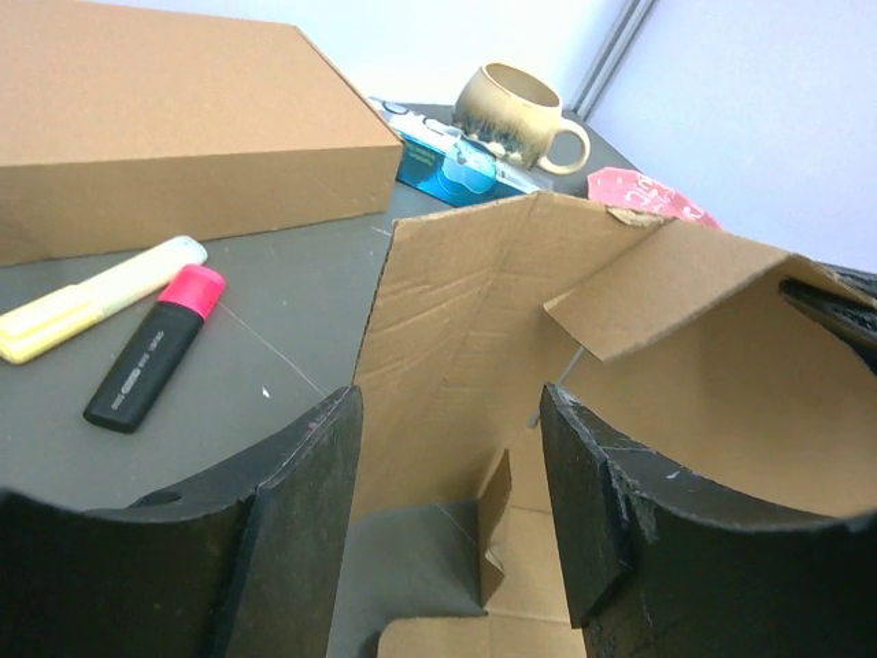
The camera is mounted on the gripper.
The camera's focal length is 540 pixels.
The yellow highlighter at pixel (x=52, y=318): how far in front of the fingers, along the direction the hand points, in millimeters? 87 mm
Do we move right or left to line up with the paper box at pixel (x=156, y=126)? left
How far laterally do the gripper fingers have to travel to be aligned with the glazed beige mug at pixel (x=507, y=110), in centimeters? right 5.1 cm
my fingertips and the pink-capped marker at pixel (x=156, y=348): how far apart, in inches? 7.5 in
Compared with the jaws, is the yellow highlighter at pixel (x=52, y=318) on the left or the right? left
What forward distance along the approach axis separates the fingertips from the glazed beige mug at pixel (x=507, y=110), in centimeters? 37.9 cm
